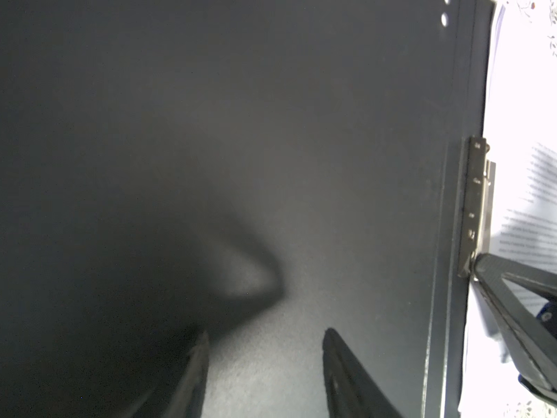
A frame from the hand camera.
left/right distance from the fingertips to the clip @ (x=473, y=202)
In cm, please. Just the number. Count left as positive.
-14.6
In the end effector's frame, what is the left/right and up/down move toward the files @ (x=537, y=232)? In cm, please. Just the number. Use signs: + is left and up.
[-24.2, -2.1]
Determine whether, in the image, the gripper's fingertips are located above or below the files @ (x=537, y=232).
below
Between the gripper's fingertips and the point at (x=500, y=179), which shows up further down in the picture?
the gripper's fingertips
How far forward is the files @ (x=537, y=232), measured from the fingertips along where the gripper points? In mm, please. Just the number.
110
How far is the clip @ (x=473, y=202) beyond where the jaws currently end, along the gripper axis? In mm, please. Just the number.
82
